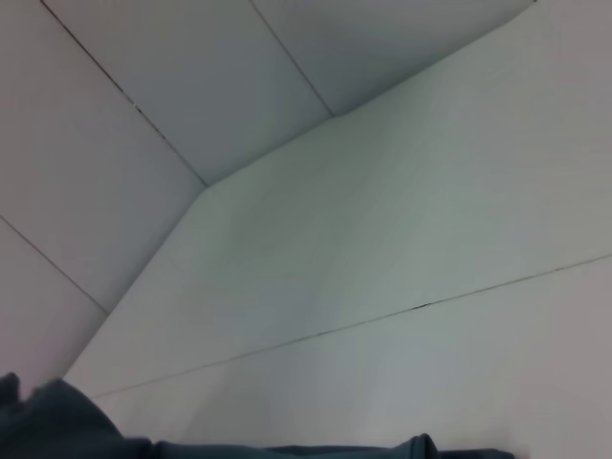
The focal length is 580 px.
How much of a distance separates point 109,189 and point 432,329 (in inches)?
33.56

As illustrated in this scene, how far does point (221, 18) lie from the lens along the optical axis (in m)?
1.03

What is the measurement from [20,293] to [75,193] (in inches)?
8.24

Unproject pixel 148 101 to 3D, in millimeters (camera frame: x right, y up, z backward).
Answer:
(-337, 270, -1205)

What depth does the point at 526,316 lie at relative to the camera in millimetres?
407

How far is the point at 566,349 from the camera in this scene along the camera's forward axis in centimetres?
36.6

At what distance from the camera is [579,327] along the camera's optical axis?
373 millimetres

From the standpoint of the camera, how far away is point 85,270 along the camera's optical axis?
42.04 inches

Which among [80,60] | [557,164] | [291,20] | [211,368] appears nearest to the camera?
[557,164]

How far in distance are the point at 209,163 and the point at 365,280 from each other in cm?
76.0

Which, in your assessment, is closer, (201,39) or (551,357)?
(551,357)

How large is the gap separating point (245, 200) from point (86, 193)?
12.13 inches

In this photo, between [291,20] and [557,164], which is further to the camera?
[291,20]

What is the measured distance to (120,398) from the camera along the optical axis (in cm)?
75.6

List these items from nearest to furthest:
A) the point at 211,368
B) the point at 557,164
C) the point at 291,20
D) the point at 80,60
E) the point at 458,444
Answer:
the point at 458,444 → the point at 557,164 → the point at 211,368 → the point at 291,20 → the point at 80,60

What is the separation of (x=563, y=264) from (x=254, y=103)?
31.64 inches

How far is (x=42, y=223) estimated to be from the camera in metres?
1.03

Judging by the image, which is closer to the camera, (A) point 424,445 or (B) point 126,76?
(A) point 424,445

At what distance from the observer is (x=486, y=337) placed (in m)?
0.42

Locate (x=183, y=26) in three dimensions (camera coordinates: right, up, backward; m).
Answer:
(-0.235, 0.377, -1.070)

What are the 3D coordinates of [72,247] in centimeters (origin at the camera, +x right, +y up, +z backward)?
(-43.4, -2.7, -105.8)

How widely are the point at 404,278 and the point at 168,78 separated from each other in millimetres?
795

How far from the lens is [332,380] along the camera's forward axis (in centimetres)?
49.4
